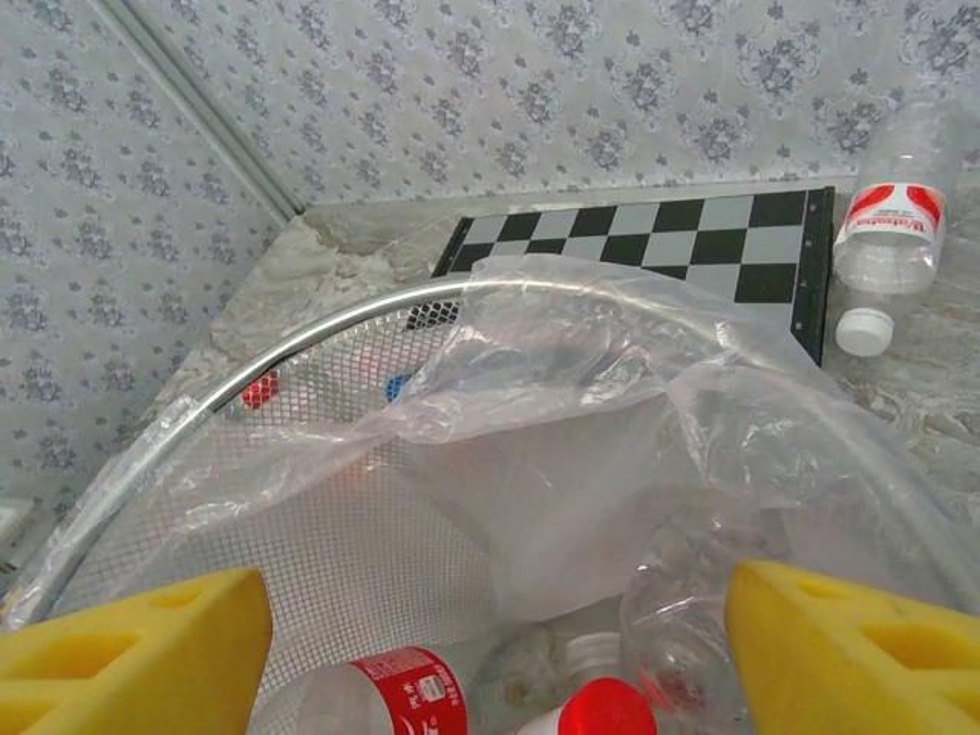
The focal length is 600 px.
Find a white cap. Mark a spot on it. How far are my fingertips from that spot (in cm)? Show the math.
Where the fingertips would meet: pixel (498, 594), depth ≈ 9.3 cm
White cap: pixel (865, 329), depth ≈ 38.4 cm
Forward = object depth - fingertip depth = 38.4 - 9.3 = 29.1 cm
Right of the fingertips ≈ 24.1 cm
Down from the fingertips ≈ -6.0 cm
Distance = √(forward² + right² + down²) = √(29.1² + 24.1² + (-6.0)²) = 38.3 cm
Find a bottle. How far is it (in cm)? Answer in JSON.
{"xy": [890, 238], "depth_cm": 39.9}
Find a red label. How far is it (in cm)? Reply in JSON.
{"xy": [409, 666], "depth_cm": 27.7}
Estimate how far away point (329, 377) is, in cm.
22.1
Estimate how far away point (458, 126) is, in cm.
68.8
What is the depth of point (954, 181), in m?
0.443
